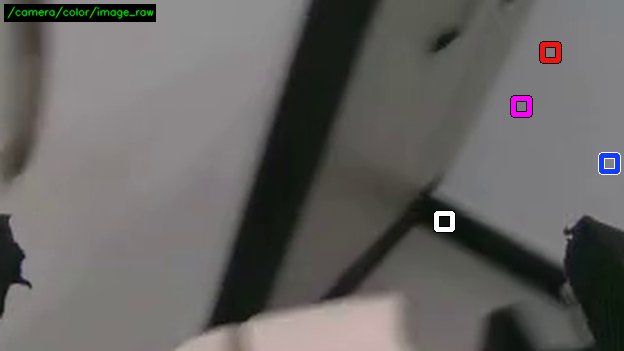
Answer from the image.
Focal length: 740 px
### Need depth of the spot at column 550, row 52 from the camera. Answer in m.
1.37

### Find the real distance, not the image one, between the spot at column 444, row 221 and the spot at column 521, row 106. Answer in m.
0.27

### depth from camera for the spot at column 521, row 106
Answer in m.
1.42

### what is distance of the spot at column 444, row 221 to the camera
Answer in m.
1.55

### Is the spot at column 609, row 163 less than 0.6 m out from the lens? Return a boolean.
false

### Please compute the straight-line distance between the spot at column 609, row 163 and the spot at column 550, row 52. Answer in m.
0.22

